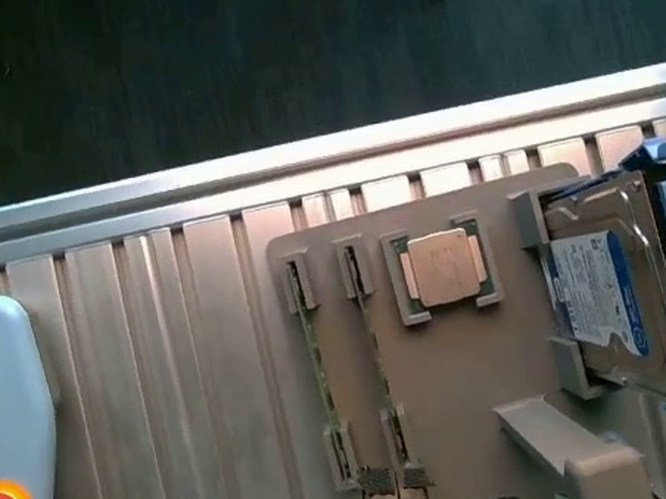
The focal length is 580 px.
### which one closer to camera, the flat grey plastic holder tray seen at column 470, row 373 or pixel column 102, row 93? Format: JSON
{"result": "flat grey plastic holder tray seen at column 470, row 373"}

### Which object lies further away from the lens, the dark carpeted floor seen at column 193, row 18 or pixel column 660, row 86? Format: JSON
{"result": "dark carpeted floor seen at column 193, row 18"}

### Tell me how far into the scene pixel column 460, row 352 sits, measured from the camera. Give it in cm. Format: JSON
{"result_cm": 36.5}

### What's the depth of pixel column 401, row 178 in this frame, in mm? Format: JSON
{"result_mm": 383}

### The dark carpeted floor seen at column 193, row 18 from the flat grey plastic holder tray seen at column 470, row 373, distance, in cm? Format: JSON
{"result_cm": 114.9}

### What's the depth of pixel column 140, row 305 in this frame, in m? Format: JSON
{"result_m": 0.386}

